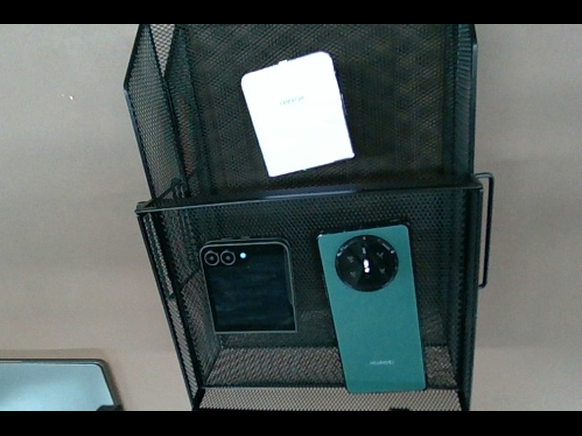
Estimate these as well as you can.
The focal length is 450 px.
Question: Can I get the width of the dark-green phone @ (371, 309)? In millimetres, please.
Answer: Approximately 65 mm.

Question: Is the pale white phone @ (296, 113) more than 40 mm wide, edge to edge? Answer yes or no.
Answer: Yes.

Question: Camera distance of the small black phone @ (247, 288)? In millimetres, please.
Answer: Approximately 367 mm.

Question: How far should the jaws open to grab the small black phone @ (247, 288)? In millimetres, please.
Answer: Approximately 71 mm.

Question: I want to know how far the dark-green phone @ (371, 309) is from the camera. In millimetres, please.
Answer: Approximately 352 mm.

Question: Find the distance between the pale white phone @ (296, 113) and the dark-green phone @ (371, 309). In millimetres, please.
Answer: Approximately 166 mm.

